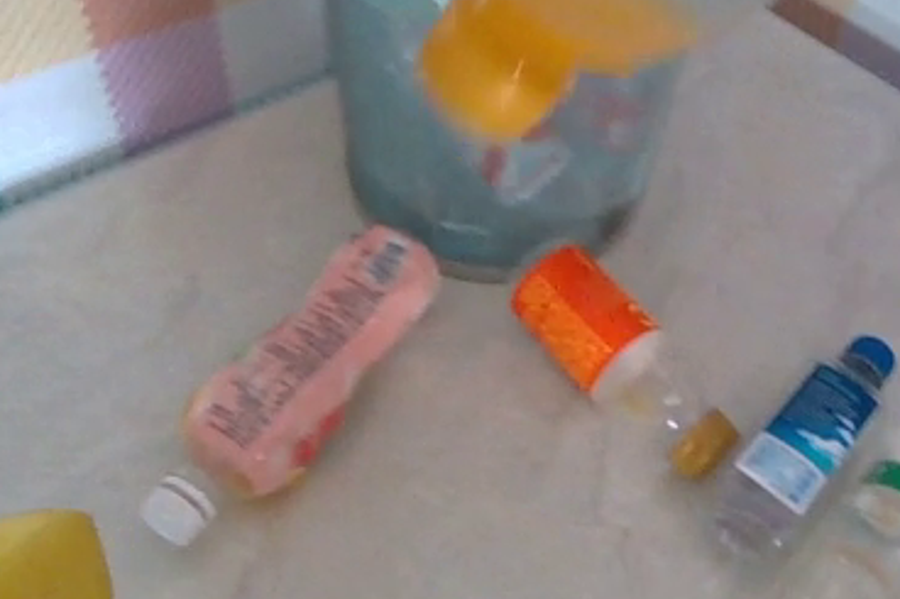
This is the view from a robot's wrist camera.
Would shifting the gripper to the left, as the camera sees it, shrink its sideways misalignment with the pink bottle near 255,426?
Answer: yes
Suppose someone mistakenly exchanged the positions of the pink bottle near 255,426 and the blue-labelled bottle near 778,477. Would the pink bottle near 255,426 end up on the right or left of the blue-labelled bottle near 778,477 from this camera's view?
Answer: right
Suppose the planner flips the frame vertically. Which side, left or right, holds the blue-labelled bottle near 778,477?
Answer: right
